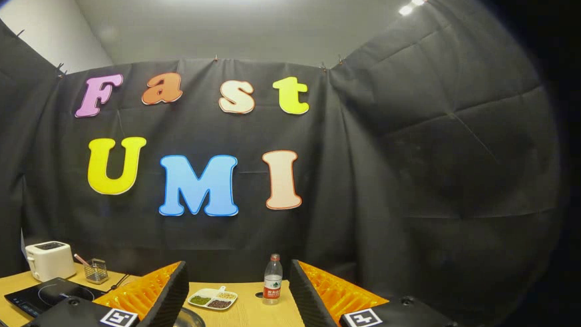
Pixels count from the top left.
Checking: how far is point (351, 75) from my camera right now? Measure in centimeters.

Close to 111.1 centimeters.

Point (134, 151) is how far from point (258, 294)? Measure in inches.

Somewhere around 35.9 inches.

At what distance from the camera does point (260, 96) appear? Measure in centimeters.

The depth is 113.6 centimeters.

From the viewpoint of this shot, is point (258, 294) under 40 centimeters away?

No.

